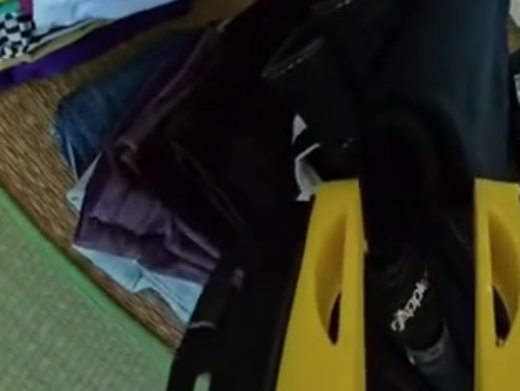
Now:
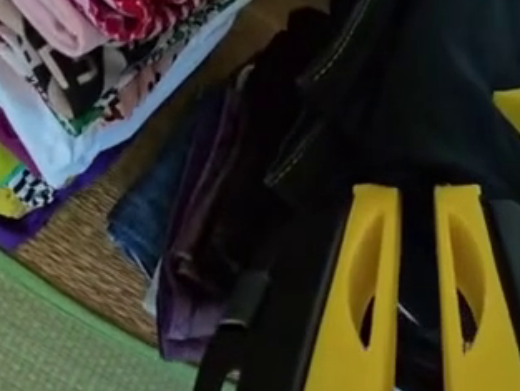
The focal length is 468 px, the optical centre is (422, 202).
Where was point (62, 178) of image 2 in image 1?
[49, 18]
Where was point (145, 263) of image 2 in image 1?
[79, 160]
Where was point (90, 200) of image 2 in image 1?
[42, 94]
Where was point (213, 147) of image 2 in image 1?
[181, 69]
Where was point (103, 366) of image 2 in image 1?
[2, 254]
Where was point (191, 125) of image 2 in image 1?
[164, 49]
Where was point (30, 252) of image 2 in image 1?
out of view
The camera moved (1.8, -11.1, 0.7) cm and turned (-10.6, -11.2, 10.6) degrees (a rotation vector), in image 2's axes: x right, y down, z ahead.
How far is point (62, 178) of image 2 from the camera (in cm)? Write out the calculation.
Same point in image 1: (49, 18)
Lens distortion: too large to triangulate
Estimated depth ~ 26.0 cm
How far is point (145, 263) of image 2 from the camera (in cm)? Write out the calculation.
Same point in image 1: (79, 160)
Lens distortion: too large to triangulate
Estimated depth ~ 39.0 cm
